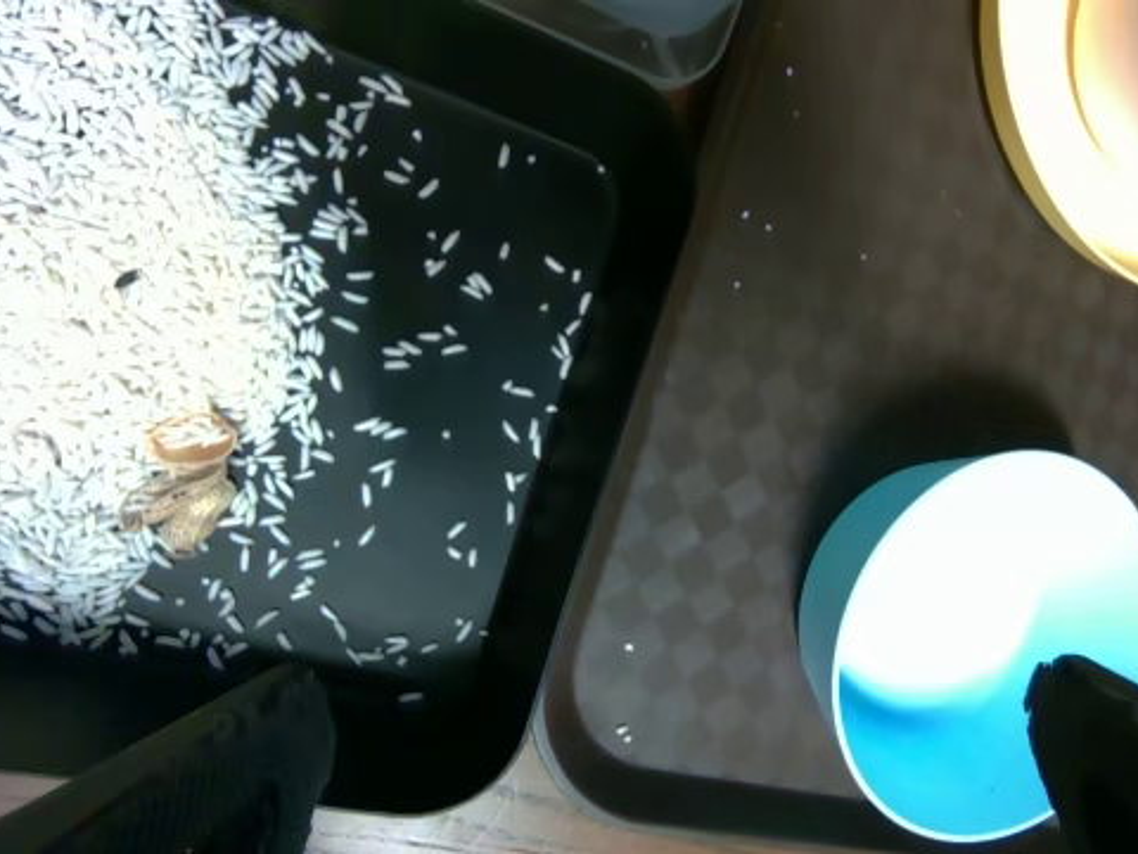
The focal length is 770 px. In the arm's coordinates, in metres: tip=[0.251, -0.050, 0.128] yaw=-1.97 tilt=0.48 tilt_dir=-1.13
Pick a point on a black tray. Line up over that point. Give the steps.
Black tray: pixel (34, 708)
Spot straight below the gripper: (515, 498)
Offset right in the picture ≈ -0.117 m
Offset up in the picture ≈ -0.045 m
Picture right, in the arm's axes = (cos(yaw), sin(yaw)) = (cos(-1.97), sin(-1.97)) = (-0.389, -0.921)
Picture up, in the arm's axes = (-sin(yaw), cos(yaw)) = (0.921, -0.389)
Move = offset right × picture right + offset up × picture up = -0.117 × (-0.389, -0.921) + (-0.045) × (0.921, -0.389) = (0.004, 0.125) m
Target = tip + move = (0.251, -0.050) + (0.004, 0.125) = (0.255, 0.075) m
Distance to move = √(0.004² + 0.125²) = 0.125 m
Lined up before the move (within 0.02 m)? 0.125 ≥ 0.02, so no
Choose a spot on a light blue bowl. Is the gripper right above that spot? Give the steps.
Light blue bowl: pixel (982, 577)
Spot straight below the gripper: (515, 498)
Offset right in the picture ≈ 0.163 m
Offset up in the picture ≈ -0.036 m
Picture right, in the arm's axes = (cos(yaw), sin(yaw)) = (cos(-1.97), sin(-1.97)) = (-0.389, -0.921)
Picture up, in the arm's axes = (-sin(yaw), cos(yaw)) = (0.921, -0.389)
Move = offset right × picture right + offset up × picture up = 0.163 × (-0.389, -0.921) + (-0.036) × (0.921, -0.389) = (-0.097, -0.136) m
Target = tip + move = (0.251, -0.050) + (-0.097, -0.136) = (0.154, -0.186) m
Distance to move = √((-0.097)² + (-0.136)²) = 0.167 m
Lined up (within 0.02 m)? 0.167 ≥ 0.02, so no
